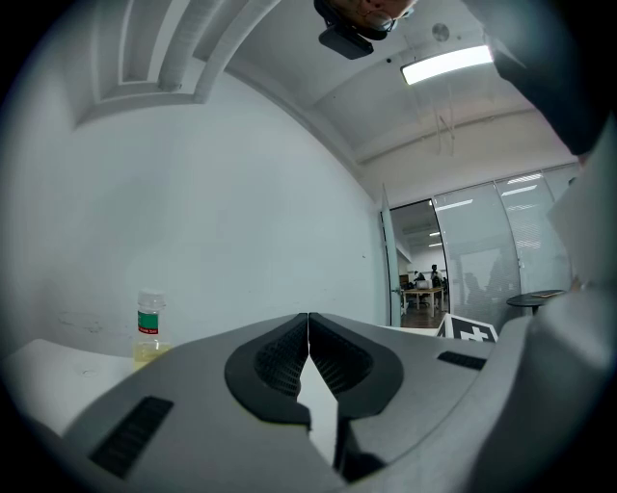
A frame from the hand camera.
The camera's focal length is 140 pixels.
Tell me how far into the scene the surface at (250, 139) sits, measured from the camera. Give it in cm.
72.7 cm, roughly.
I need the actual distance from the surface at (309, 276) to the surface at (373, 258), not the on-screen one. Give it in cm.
Somewhere around 130.2 cm.
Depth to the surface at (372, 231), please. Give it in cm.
Estimated at 204.0 cm.
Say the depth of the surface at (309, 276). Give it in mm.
I'd estimate 921 mm.
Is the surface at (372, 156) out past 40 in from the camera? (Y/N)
Y
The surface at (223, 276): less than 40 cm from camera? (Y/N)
N
